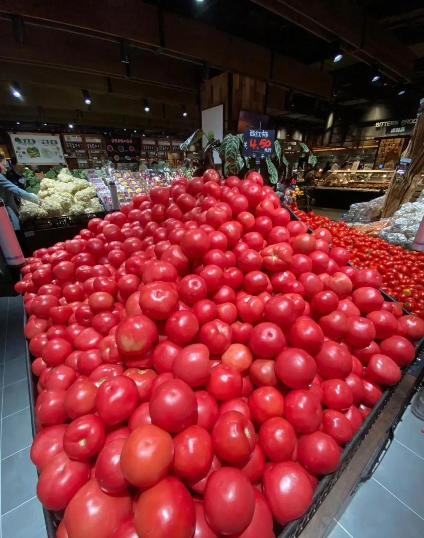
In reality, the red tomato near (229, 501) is 8.3 cm wide.
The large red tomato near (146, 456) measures 7.8 cm across.
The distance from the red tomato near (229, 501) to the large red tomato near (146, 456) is 11.5 cm.
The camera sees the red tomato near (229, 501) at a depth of 34.7 cm.
